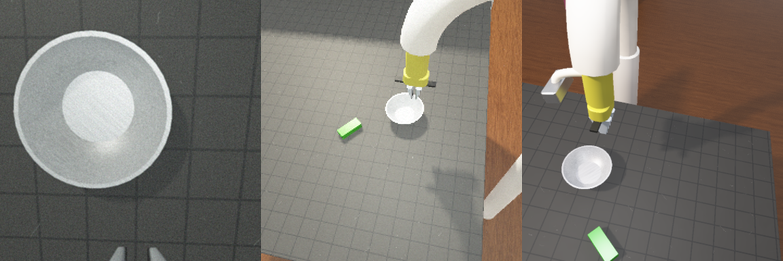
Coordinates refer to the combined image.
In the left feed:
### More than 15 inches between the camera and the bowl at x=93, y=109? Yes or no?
No.

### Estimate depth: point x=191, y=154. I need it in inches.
Approx. 9.2 inches.

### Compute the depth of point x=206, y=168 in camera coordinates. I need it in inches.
Approx. 9.3 inches.

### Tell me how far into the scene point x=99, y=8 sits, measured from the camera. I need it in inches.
Approx. 8.3 inches.

